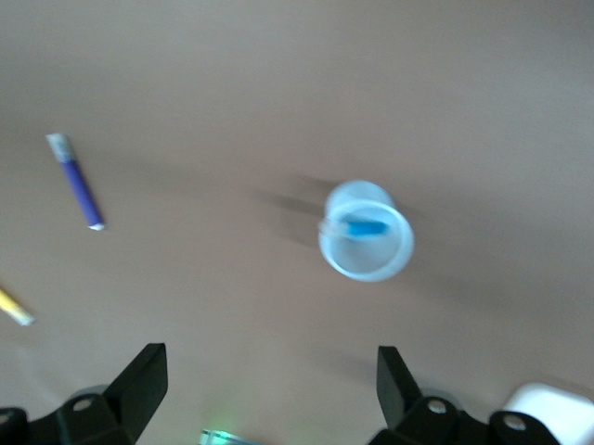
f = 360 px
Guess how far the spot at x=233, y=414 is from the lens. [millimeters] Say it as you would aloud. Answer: six hundred eighteen millimetres
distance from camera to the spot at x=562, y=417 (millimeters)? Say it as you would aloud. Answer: five hundred thirty-six millimetres
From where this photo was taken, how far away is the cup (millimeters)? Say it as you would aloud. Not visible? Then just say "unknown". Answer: four hundred thirty-four millimetres
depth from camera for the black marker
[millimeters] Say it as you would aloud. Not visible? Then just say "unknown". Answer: unknown
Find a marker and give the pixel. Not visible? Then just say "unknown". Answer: x=368, y=225
